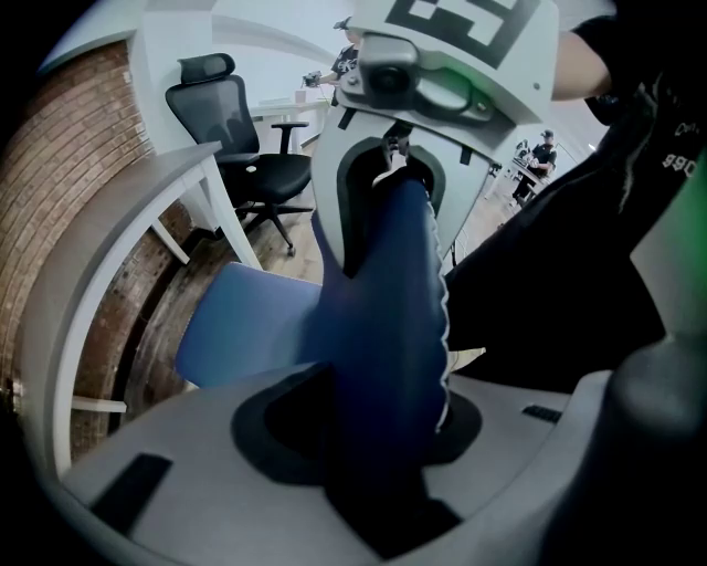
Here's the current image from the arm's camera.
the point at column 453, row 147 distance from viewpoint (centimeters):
7.5
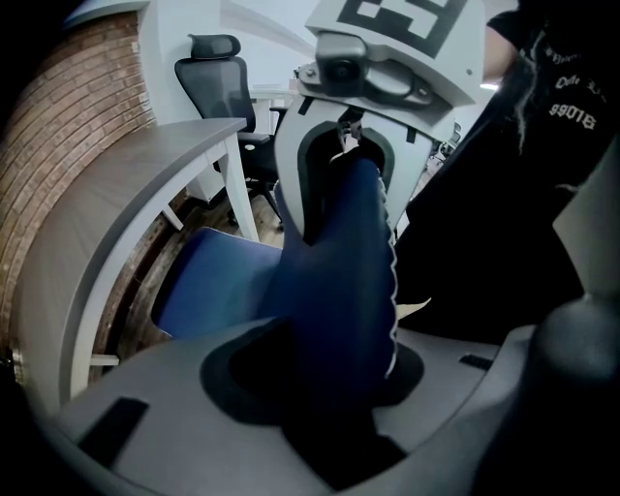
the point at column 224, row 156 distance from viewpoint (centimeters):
31.9
